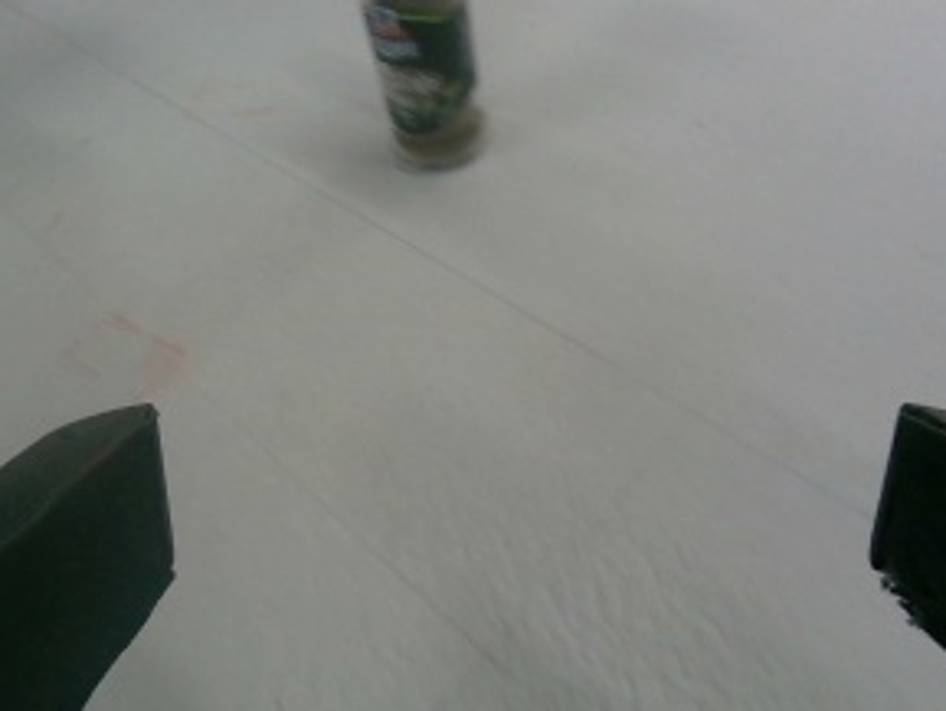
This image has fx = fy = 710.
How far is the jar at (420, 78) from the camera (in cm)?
26.2
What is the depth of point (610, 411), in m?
0.218
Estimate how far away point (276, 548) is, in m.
0.210
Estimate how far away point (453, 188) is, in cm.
28.5
